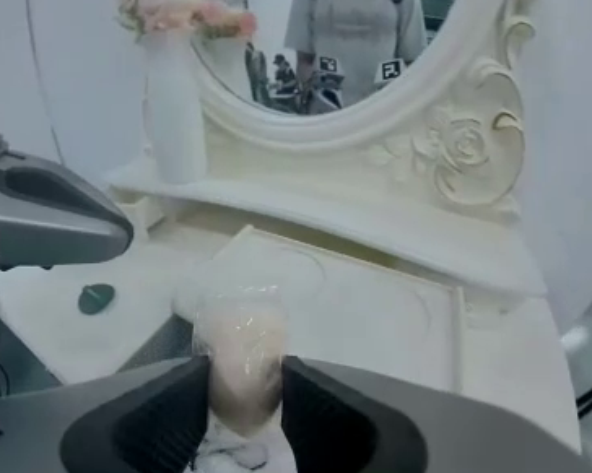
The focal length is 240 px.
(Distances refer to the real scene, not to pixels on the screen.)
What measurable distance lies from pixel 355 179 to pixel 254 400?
1.071 ft

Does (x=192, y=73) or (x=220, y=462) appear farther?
(x=192, y=73)

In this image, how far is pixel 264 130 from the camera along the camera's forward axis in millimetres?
363

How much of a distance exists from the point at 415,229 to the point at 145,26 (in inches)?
17.31

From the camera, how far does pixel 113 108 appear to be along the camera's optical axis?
19.67 inches

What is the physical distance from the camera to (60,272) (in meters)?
0.295

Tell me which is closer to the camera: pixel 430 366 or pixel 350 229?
pixel 430 366

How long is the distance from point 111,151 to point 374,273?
0.774 m

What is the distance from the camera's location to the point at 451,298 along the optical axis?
0.223 m

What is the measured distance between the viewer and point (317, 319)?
0.201 meters

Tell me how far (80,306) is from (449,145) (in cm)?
52.7

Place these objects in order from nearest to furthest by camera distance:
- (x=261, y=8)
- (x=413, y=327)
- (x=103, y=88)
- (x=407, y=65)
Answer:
(x=413, y=327)
(x=407, y=65)
(x=261, y=8)
(x=103, y=88)

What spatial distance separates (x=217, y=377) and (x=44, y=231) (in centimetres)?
10.8

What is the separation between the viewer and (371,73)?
31.5cm

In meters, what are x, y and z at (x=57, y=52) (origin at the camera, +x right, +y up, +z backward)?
(-0.720, 0.606, -0.444)

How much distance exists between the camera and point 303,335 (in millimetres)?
187

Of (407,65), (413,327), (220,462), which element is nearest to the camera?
(220,462)

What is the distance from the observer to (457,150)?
282 millimetres

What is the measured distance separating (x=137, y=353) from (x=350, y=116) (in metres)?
0.359

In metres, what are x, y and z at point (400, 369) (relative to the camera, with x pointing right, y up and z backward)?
(0.079, -0.095, -0.166)

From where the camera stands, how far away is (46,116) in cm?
59.4

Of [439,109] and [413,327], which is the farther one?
[439,109]

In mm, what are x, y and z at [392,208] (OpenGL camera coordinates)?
(132, 37, -334)
